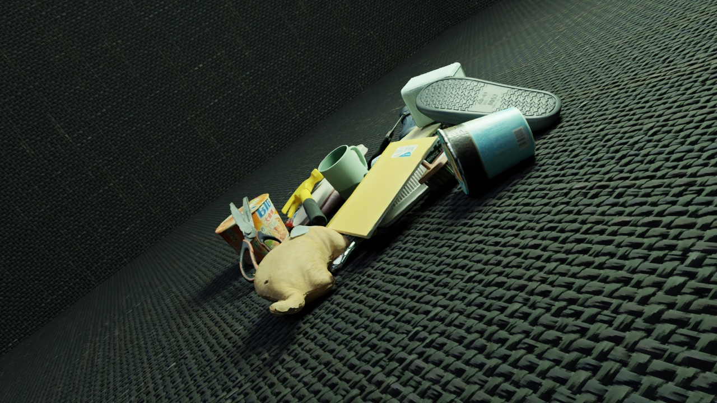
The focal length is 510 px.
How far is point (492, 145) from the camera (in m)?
0.727
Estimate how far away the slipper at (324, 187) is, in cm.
122.5
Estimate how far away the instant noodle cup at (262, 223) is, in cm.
120.7
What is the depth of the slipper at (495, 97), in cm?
92.2
